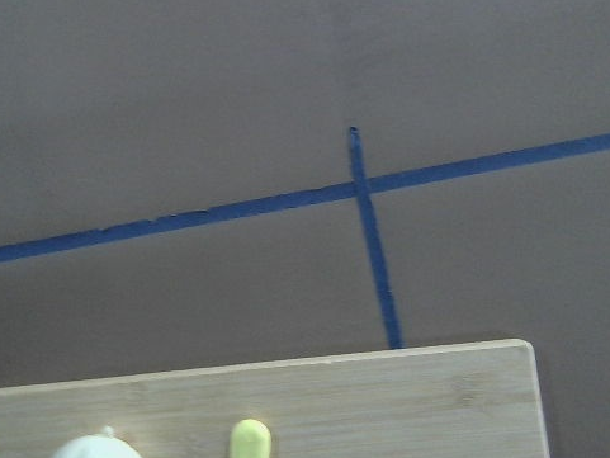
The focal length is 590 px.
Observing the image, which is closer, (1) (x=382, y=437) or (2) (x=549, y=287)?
(1) (x=382, y=437)

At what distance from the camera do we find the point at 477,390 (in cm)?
35.0

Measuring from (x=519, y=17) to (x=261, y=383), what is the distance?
281mm

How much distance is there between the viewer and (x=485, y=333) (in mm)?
368

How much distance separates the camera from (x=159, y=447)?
13.44 inches

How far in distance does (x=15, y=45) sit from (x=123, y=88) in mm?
78

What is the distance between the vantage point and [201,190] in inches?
14.66

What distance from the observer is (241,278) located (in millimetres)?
368

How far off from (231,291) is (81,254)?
3.87 inches

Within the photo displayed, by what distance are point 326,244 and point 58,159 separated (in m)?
0.180

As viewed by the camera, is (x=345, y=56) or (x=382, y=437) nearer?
(x=382, y=437)

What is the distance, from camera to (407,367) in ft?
1.151

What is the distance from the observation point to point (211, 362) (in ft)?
1.187

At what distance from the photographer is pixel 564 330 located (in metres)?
0.369

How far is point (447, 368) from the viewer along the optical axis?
1.153ft

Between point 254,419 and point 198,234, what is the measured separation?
118mm

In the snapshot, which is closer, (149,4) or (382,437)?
(382,437)

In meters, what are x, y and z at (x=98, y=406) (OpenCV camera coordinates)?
(-0.123, 0.106, 0.343)

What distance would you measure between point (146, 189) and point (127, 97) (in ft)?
0.202

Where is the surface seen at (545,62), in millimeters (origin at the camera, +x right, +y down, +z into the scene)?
(152, -105, 384)

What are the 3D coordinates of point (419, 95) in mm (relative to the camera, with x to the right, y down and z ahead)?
(72, -84, 381)
